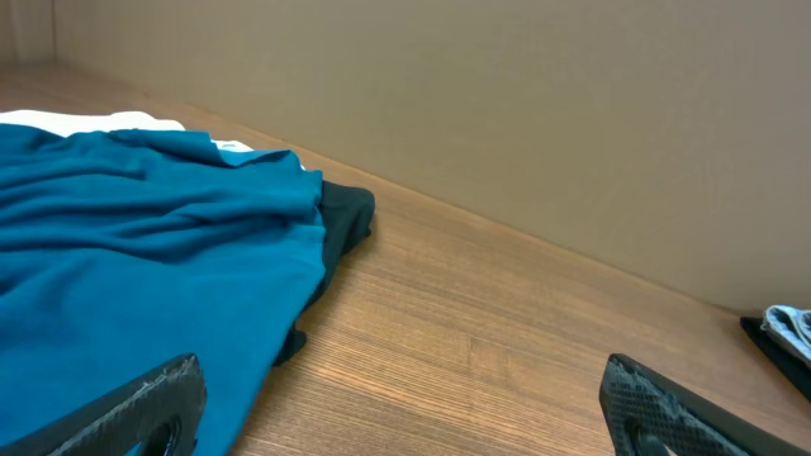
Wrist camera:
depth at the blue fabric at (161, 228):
307 mm.
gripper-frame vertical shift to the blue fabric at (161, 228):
63 mm down.
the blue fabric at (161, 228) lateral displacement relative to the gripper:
183 mm to the left.
